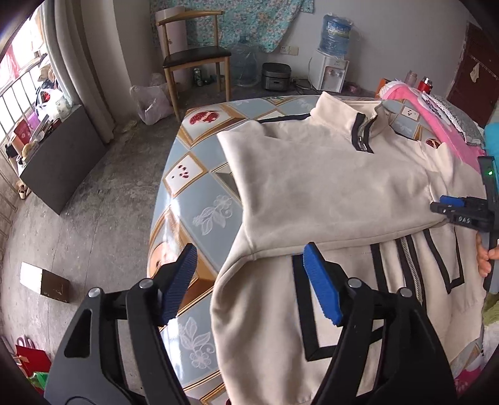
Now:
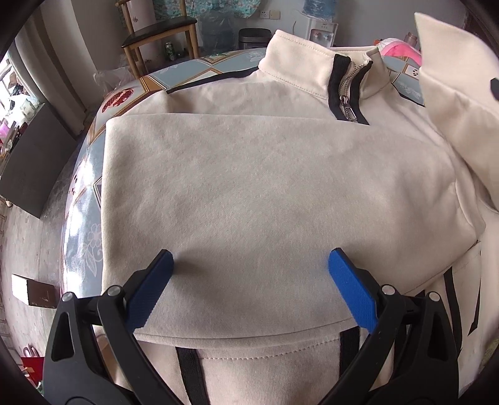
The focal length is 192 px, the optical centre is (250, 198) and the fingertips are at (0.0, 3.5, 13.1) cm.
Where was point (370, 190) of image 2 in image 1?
[375, 185]
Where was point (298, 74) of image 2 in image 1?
[335, 122]
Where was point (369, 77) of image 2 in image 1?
[375, 124]
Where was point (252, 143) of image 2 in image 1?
[318, 159]
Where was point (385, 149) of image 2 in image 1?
[383, 166]
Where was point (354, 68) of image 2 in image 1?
[367, 120]
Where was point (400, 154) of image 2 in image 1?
[392, 169]
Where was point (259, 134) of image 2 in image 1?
[321, 155]
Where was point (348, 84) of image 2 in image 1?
[362, 129]
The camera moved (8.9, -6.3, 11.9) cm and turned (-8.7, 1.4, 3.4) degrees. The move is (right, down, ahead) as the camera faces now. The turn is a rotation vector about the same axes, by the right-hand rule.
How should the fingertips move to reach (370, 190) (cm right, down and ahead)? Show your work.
In image 1: (375, 185)
Lens distortion: too large to triangulate
Depth by eye ~ 12.6 cm
Right of the camera ~ 9.1 cm
Down from the camera ~ -0.7 cm
Offset = (right, down, depth) - fingertips = (9.1, -0.7, 12.6) - (0.0, 3.5, 13.1) = (9.1, -4.2, -0.5) cm
Is that point where the fingertips would close? no
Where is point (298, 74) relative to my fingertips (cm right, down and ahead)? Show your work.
In image 1: (335, 122)
Lens distortion: too large to triangulate
Depth by eye ~ 17.0 cm
Right of the camera ~ 5.1 cm
Down from the camera ~ -13.4 cm
Offset = (right, down, depth) - fingertips = (5.1, -13.4, 17.0) - (0.0, 3.5, 13.1) = (5.1, -16.9, 3.9) cm
Is that point where the fingertips would close? no
